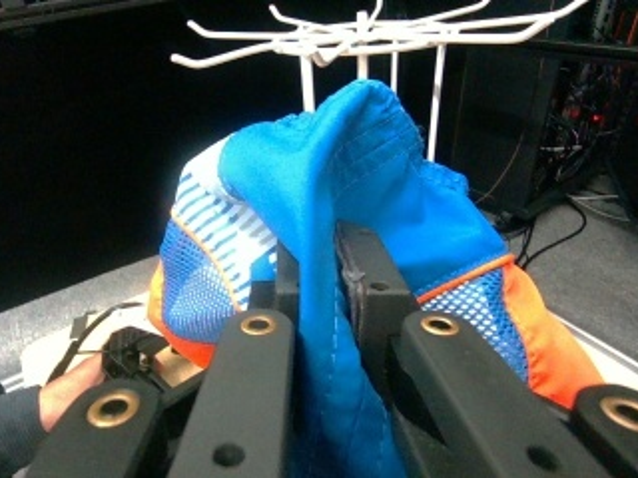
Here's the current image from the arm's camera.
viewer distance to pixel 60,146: 121 cm
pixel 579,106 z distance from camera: 184 cm
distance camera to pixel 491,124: 175 cm
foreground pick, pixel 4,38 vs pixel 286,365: Pixel 286,365
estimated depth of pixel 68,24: 106 cm
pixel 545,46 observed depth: 111 cm
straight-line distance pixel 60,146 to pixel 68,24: 34 cm
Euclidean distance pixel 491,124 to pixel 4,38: 163 cm
